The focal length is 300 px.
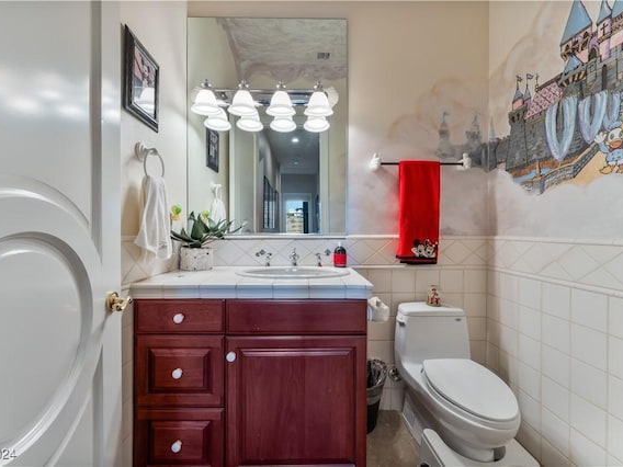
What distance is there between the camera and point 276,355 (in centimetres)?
120

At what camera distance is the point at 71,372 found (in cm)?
62

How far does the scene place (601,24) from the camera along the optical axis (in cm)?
122

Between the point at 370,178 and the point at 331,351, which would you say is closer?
the point at 331,351

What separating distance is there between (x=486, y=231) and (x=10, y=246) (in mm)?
2136

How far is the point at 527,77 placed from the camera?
1.61 meters

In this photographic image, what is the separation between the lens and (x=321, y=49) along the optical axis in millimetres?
1847

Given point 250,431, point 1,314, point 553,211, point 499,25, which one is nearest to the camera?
point 1,314

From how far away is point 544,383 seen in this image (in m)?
1.46

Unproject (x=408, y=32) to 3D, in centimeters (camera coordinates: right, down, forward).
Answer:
(61, -126, 187)

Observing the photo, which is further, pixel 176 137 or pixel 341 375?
pixel 176 137

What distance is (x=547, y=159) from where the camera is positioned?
4.82 feet

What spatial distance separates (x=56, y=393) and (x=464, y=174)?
82.2 inches

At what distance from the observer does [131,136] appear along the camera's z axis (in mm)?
1196

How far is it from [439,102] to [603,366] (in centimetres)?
155

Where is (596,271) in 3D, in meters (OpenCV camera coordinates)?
(1.15, 0.15, 1.23)

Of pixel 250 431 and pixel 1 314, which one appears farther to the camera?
pixel 250 431

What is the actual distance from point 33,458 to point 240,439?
0.82 m

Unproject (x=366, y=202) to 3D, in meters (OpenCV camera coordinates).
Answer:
(0.35, -0.20, 1.88)

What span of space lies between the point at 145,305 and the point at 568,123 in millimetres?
1999

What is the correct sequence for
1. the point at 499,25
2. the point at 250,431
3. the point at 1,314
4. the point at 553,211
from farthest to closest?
1. the point at 499,25
2. the point at 553,211
3. the point at 250,431
4. the point at 1,314

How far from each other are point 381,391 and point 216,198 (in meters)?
1.51

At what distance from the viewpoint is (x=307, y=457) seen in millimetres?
1194
